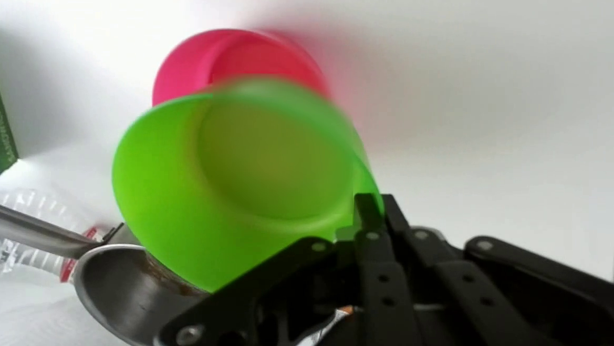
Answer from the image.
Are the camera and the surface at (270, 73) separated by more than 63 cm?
Nope.
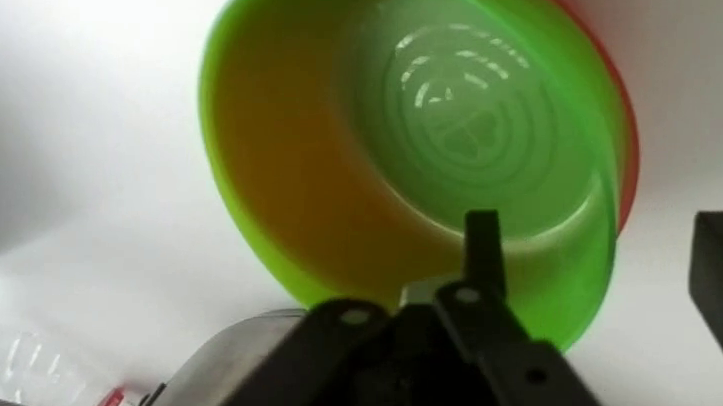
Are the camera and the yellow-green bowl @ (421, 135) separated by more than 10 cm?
Yep.
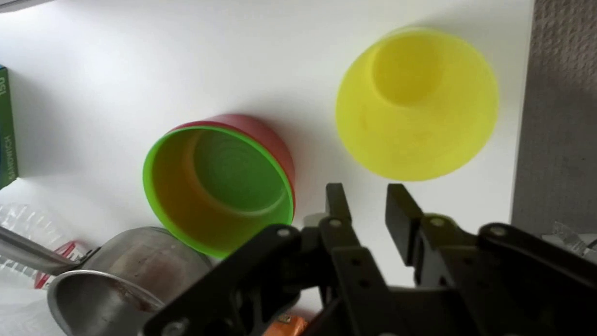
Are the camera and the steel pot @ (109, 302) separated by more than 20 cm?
Yep.
